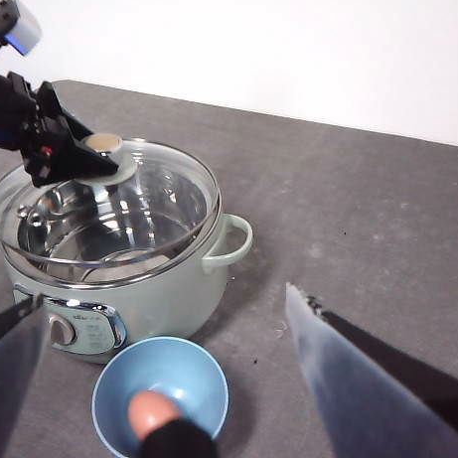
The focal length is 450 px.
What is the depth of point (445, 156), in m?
0.714
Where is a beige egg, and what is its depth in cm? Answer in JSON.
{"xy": [152, 410], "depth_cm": 40.0}
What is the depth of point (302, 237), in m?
0.604
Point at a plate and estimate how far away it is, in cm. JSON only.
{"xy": [110, 394], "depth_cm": 41.6}
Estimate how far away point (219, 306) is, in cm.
53.0
